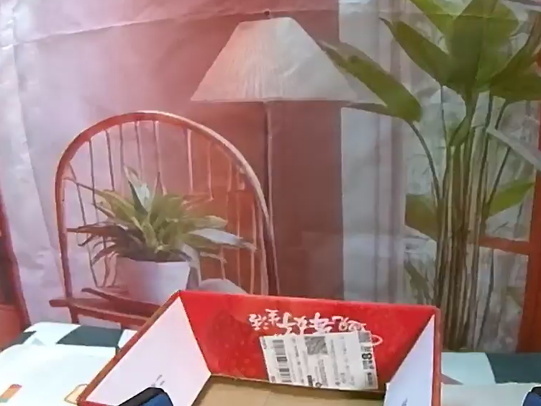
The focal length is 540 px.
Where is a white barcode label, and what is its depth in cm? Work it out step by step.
Pixel: (322, 361)
Endpoints: (265, 365), (374, 359)
Span in the image = sqrt((374 - 265)**2 + (365 - 359)**2) = 109 px
Actual span ~ 13.0 cm
Distance from the camera = focal length * actual span / span in the image = 540 * 13.0 / 109 = 64.4 cm
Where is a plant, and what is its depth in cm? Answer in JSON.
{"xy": [478, 45], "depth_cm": 67.4}
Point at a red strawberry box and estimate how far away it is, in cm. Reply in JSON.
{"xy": [226, 358], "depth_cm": 63.4}
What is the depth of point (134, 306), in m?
0.920
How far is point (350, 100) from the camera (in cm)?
73.2
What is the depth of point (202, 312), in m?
0.618
